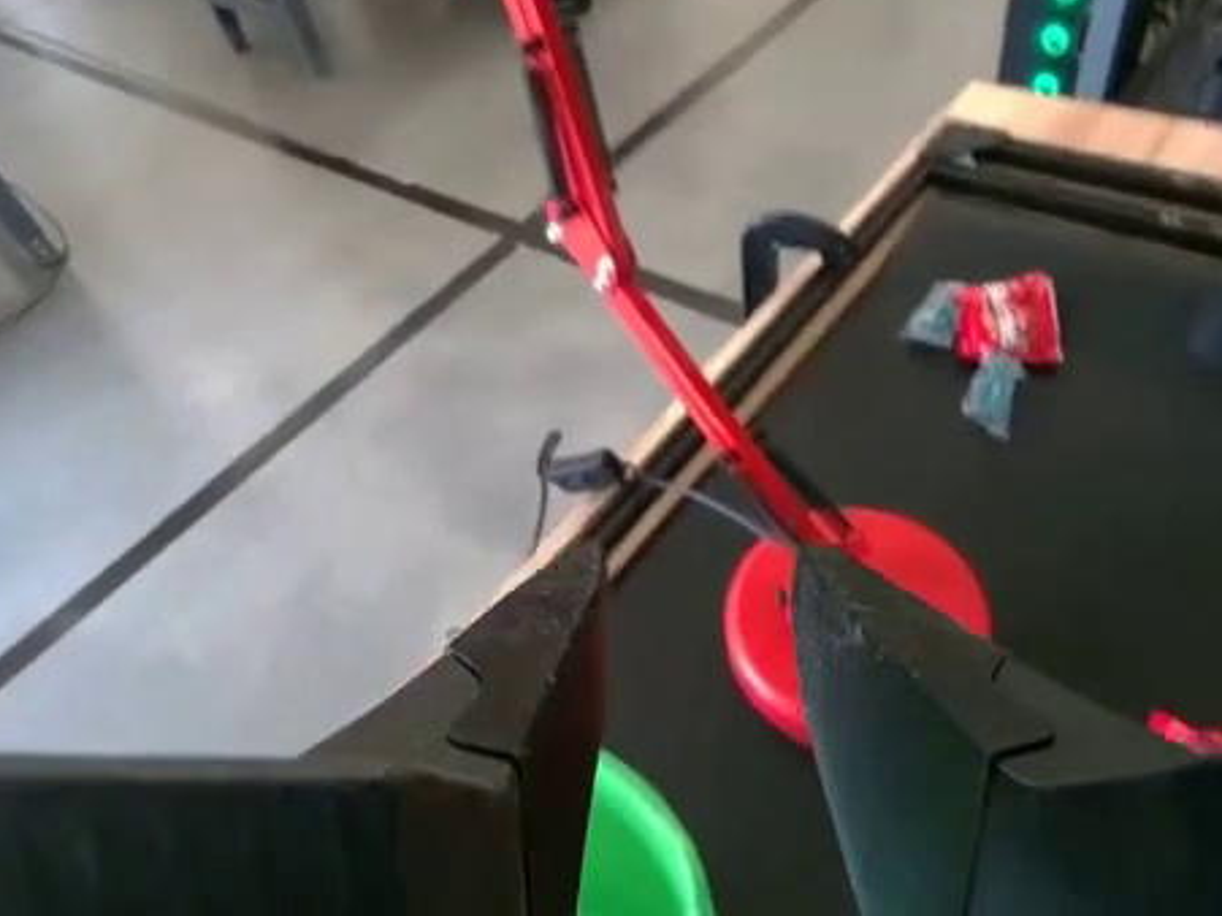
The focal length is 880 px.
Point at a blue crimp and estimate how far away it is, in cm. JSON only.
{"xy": [987, 405], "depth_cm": 60.1}
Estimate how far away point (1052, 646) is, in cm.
48.8
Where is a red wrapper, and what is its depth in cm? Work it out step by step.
Pixel: (1006, 323)
Endpoints: (957, 318), (1058, 318)
Apparent size = 1058 − 957 = 101 px
Actual size ≈ 6.9 cm
Distance from the camera = focal length × actual size / apparent size = 880 × 6.9 / 101 = 60.1 cm
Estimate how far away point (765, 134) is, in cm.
250.8
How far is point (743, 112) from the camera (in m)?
2.609
